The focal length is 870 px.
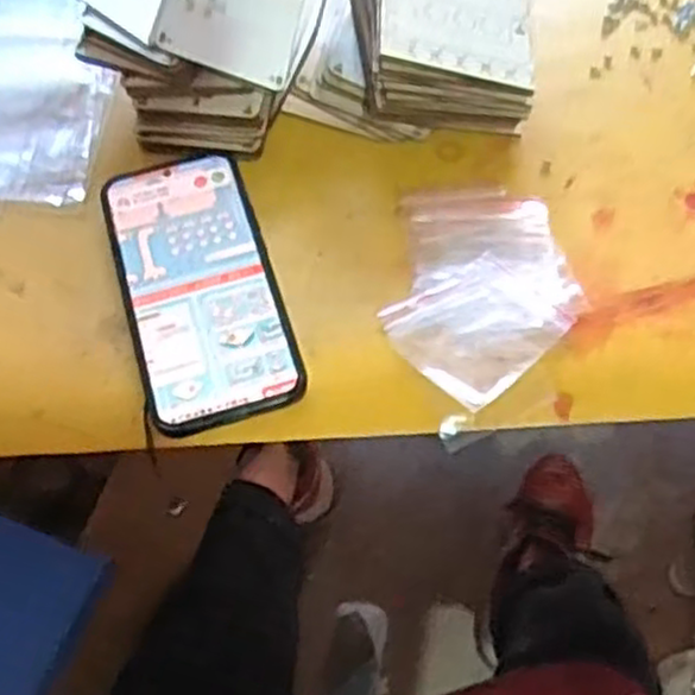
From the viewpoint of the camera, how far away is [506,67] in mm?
481

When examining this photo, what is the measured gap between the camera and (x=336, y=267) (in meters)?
0.471

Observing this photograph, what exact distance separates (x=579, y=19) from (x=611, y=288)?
213 millimetres

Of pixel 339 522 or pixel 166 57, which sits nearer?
pixel 166 57

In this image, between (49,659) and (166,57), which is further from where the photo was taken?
(49,659)

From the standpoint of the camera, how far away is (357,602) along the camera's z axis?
107.1 cm

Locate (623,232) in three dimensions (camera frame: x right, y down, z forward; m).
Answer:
(0.152, -0.064, 0.486)

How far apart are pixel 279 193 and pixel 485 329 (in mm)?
142

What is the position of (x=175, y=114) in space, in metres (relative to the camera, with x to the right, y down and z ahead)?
(-0.098, -0.132, 0.501)

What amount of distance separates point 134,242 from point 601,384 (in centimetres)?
25.4

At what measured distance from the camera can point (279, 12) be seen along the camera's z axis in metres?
0.500

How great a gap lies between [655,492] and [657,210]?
29.53 inches

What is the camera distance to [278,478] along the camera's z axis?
3.378 feet

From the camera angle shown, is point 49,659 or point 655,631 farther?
point 655,631

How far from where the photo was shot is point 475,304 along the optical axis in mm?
451

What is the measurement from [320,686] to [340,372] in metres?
0.719

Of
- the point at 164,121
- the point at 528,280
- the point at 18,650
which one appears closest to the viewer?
the point at 528,280

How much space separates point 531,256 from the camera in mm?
467

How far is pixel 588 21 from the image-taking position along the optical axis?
0.573 metres

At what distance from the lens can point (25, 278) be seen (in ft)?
1.518

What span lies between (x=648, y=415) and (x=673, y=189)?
14.4cm

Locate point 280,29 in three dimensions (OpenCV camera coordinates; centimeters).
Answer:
(-3.8, -17.9, 49.9)

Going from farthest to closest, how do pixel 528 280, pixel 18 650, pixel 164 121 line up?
pixel 18 650 > pixel 164 121 > pixel 528 280
